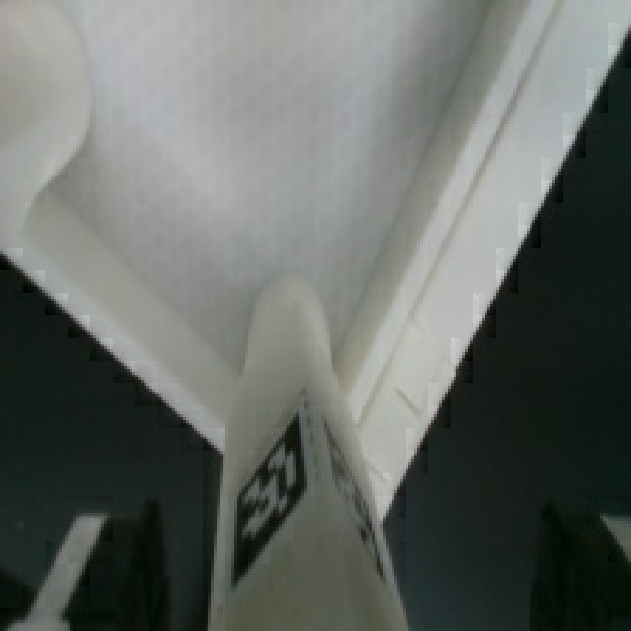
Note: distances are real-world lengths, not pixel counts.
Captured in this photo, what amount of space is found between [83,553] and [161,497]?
0.132 m

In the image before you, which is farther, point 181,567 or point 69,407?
point 181,567

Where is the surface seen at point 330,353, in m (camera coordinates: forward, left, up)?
(0.187, -0.005, -0.010)

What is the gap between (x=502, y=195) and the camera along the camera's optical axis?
148 millimetres

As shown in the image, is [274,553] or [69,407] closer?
[274,553]

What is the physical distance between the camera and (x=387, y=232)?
0.581ft

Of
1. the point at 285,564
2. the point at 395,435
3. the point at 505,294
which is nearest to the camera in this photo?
the point at 285,564

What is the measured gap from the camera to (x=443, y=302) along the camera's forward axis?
0.156 meters

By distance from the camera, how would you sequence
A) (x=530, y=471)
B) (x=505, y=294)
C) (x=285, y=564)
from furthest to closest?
(x=530, y=471) > (x=505, y=294) > (x=285, y=564)

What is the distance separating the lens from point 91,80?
0.518ft

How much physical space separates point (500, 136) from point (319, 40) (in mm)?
64

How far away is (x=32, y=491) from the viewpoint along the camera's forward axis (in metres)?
0.197

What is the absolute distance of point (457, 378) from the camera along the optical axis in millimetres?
196

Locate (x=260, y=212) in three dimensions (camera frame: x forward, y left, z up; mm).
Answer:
(172, 23, 21)

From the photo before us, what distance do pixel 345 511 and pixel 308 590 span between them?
1.6 cm

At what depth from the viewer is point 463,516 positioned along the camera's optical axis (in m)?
0.214

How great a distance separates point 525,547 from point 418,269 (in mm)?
121

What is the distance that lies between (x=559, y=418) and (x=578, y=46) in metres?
0.103

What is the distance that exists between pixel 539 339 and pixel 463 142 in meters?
0.078

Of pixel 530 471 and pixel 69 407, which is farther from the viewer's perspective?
pixel 530 471

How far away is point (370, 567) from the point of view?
0.093 metres

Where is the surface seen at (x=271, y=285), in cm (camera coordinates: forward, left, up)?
(17.7, 1.9, 0.6)

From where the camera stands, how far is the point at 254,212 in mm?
172
